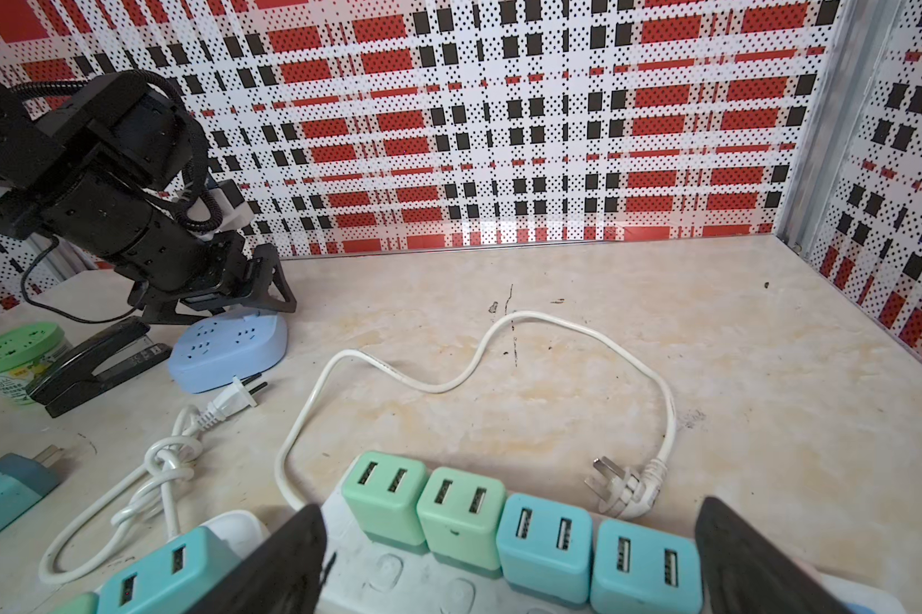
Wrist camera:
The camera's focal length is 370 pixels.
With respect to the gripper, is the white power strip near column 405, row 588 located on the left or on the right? left
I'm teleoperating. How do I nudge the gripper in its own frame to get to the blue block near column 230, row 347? 27 cm left, 11 cm down, 26 cm forward
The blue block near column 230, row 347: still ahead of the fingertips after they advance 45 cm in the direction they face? nope
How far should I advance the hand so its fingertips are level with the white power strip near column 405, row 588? 5 cm
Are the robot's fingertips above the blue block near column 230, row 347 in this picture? nope
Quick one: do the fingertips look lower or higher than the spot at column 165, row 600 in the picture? higher
